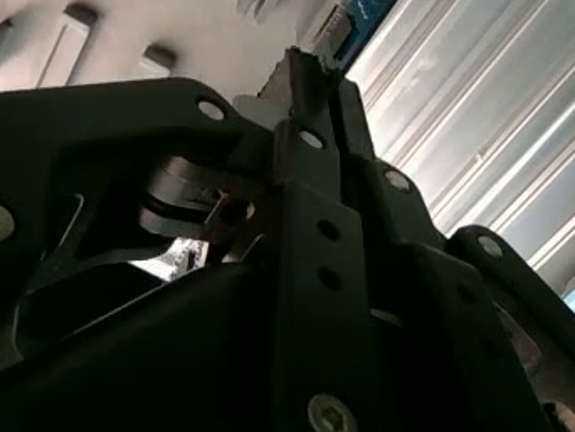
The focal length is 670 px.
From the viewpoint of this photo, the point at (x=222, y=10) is 34 centimeters away.
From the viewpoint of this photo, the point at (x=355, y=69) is 37 centimeters away.
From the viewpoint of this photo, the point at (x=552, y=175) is 41 centimeters away.
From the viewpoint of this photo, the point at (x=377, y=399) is 7 centimeters away.
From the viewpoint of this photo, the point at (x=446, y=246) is 13 centimeters away.
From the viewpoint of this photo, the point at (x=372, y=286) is 11 centimeters away.
